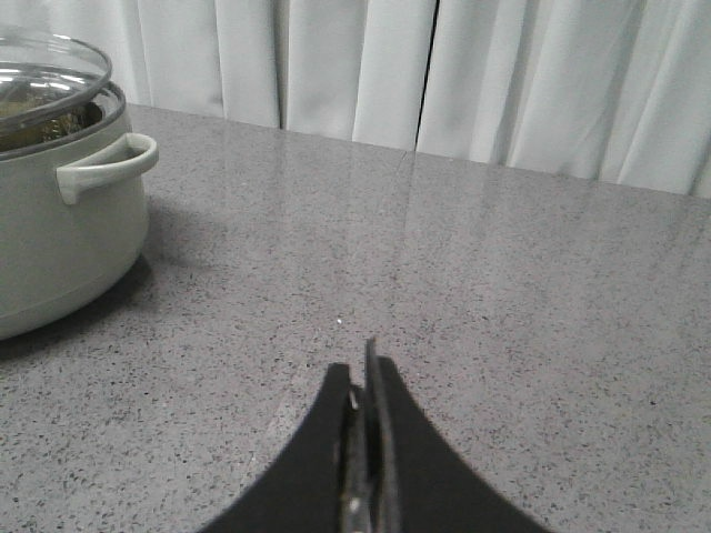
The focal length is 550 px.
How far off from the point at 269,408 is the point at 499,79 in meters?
0.521

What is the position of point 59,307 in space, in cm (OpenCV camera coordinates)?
(-19.4, 3.5, 36.5)

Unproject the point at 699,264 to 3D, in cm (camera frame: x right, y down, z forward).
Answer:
(34.3, 1.1, 54.5)

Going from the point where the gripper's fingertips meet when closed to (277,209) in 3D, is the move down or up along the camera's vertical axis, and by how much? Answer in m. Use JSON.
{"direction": "up", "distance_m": 0.079}

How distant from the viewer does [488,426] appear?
34.2cm

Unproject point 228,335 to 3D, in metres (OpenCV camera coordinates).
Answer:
(-0.089, 0.059, 0.395)

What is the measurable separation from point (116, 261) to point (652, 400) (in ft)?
1.265

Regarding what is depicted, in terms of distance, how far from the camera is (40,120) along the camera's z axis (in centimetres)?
34.0

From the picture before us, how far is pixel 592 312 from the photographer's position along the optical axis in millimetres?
457

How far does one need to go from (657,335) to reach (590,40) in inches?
14.67

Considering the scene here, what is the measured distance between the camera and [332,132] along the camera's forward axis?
77.5 cm

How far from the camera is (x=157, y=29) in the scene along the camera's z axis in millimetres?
760

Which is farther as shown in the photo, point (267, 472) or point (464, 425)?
point (464, 425)

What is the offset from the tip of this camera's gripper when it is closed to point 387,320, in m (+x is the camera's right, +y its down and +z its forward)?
(0.024, 0.020, 0.309)

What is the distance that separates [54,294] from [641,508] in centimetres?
37.3

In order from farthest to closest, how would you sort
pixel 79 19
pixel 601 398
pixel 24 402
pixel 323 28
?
pixel 79 19 > pixel 323 28 > pixel 601 398 > pixel 24 402

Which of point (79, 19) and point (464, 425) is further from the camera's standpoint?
point (79, 19)

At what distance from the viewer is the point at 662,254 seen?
1.826 feet

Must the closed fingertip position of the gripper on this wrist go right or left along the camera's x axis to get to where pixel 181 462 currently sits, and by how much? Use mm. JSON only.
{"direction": "left", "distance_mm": 97}

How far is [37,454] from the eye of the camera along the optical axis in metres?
0.300

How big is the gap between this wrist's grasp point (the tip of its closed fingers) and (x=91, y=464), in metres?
0.245

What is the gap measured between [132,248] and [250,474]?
7.97 inches

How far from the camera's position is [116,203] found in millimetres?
376

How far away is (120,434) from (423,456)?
0.287 meters

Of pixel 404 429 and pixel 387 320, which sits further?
pixel 387 320

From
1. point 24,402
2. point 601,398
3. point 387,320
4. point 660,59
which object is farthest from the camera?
point 660,59

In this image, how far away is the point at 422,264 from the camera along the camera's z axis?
19.73 inches
